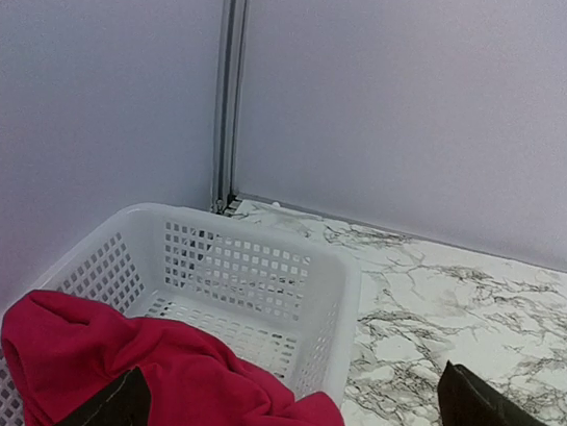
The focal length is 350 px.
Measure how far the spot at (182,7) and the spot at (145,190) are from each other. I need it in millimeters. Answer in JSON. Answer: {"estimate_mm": 236}
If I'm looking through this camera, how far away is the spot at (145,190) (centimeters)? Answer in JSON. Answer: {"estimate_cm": 41.8}
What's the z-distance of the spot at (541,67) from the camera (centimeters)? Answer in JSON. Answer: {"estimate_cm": 39.7}
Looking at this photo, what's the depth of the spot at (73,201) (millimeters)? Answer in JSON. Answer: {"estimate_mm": 298}
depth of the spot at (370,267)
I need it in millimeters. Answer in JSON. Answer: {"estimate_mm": 489}
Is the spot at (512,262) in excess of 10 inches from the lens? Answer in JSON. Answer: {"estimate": true}
